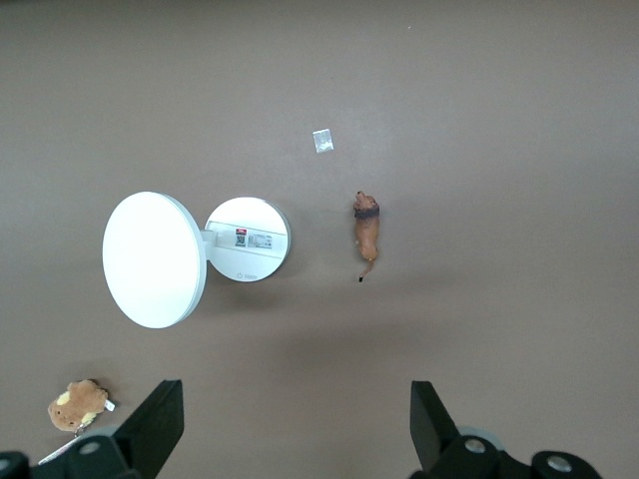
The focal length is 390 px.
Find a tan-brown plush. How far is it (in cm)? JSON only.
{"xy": [76, 408], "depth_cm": 58.5}
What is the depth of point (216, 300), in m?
0.589
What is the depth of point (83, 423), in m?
0.591
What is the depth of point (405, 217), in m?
0.562
